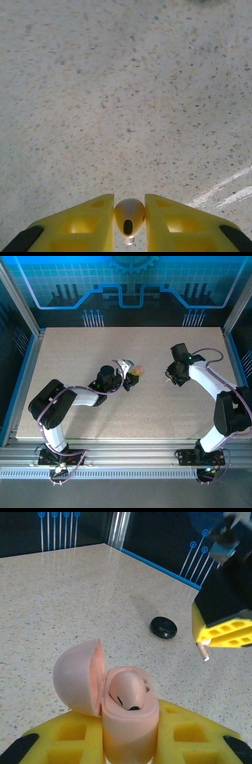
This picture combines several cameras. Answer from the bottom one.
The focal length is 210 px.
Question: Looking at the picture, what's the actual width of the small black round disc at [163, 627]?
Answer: Roughly 4.8 cm

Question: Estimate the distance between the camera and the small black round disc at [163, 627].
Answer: Roughly 35.1 cm

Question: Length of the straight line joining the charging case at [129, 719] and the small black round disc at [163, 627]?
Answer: Roughly 29.9 cm

